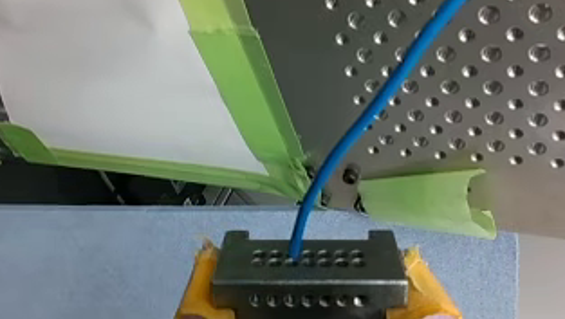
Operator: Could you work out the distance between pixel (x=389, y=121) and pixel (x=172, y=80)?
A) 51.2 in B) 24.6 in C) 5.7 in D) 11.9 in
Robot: C) 5.7 in
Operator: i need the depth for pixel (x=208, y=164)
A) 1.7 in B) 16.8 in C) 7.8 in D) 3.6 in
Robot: B) 16.8 in
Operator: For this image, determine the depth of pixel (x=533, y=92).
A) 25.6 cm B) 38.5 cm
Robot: A) 25.6 cm
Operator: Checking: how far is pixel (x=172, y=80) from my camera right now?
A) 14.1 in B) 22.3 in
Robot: A) 14.1 in
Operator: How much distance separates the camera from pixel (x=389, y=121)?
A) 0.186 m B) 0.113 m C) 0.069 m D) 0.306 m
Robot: D) 0.306 m
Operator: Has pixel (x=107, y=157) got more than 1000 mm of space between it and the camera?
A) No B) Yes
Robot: A) No
